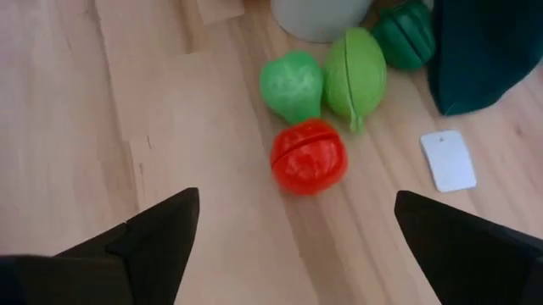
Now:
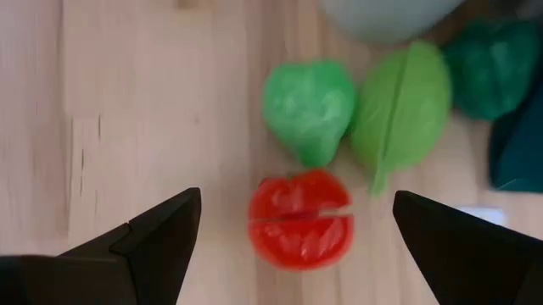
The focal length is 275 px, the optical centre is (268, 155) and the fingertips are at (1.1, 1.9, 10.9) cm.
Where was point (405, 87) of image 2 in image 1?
[351, 54]
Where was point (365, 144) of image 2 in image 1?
[337, 99]
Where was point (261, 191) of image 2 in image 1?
[275, 144]
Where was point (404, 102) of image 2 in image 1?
[353, 63]
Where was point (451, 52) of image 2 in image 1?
[376, 31]
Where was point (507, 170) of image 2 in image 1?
[446, 98]
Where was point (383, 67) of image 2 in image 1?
[333, 48]
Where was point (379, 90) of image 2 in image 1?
[335, 61]
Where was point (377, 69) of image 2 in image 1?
[330, 51]
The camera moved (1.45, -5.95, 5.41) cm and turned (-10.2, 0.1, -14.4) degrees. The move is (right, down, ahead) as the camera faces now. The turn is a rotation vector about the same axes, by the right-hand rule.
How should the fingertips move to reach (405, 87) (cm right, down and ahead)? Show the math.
Same point in image 1: (351, 54)
Lens distortion: small
With the camera's turn undone = (351, 54) rotated by (10.2, -0.1, 14.4) degrees = (388, 21)
Shift in y = 21 - 87 = -66 px
Pixels from centre = 21 - 155 = -134 px
Depth = (focal length * move down - pixels from centre * move ahead) / shift = (275 * (-5.95) - (-134) * 5.41) / (-66) = (-1636.25 - (-724.94)) / (-66) = -911.31 / (-66) = 13.8 cm
Right of the camera = (x - centre x) * depth / focal length = (405 - 268) * 13.8 / 275 = 6.9 cm
Down from the camera = (y - centre y) * depth / focal length = (87 - 155) * 13.8 / 275 = -3.4 cm
Offset = (right, down, depth) - fingertips = (6.9, -3.4, 13.8) - (1.1, 1.9, 10.9) = (5.8, -5.3, 2.9) cm
Between the fingers? no
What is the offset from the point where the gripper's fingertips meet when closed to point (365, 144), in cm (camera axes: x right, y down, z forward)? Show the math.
Same point in image 1: (337, 99)
Lens distortion: small
With the camera's turn undone = (337, 99) rotated by (10.2, -0.1, 14.4) degrees = (358, 66)
Shift in y = 66 - 144 = -78 px
Pixels from centre = 66 - 155 = -89 px
Depth = (focal length * move down - pixels from centre * move ahead) / shift = (275 * (-5.95) - (-89) * 5.41) / (-78) = (-1636.25 - (-481.49)) / (-78) = -1154.76 / (-78) = 14.8 cm
Right of the camera = (x - centre x) * depth / focal length = (365 - 268) * 14.8 / 275 = 5.2 cm
Down from the camera = (y - centre y) * depth / focal length = (144 - 155) * 14.8 / 275 = -0.6 cm
Offset = (right, down, depth) - fingertips = (5.2, -0.6, 14.8) - (1.1, 1.9, 10.9) = (4.1, -2.5, 3.9) cm
Between the fingers? no
